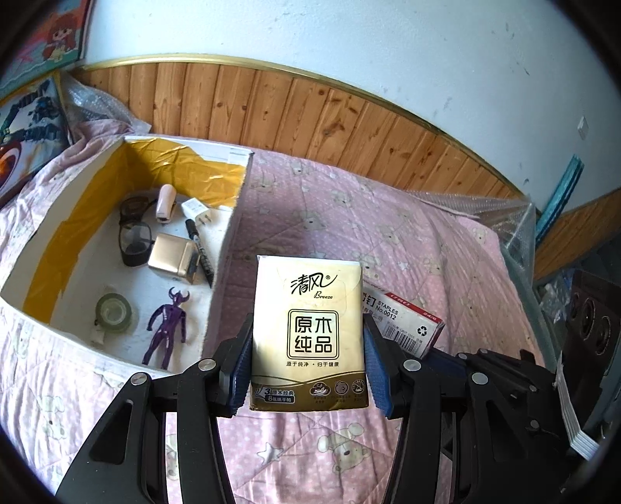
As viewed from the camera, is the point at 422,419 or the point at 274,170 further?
the point at 274,170

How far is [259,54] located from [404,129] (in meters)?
0.412

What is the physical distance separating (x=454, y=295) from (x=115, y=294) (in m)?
0.583

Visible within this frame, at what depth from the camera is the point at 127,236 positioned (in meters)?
0.282

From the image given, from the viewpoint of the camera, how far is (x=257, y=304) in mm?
105

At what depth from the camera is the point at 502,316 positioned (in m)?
0.444

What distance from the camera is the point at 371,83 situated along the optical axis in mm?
452

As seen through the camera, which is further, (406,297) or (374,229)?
(374,229)

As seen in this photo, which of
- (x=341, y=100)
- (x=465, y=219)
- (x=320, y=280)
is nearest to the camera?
(x=320, y=280)

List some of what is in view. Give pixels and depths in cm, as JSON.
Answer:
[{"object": "tissue pack", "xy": [308, 333], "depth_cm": 10.1}, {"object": "box", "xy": [223, 248], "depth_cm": 19.0}]

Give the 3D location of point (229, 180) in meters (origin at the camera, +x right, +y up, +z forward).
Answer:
(-0.121, 0.119, 0.347)

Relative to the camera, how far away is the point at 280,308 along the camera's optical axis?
0.344 feet

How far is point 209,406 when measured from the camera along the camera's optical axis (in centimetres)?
6.0

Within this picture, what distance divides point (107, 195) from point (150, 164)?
0.086 m

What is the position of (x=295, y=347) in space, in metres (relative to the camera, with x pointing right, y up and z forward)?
(-0.005, -0.039, 0.098)

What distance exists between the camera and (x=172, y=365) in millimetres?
208

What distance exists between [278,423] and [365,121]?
0.633 m

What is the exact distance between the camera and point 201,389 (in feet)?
0.208
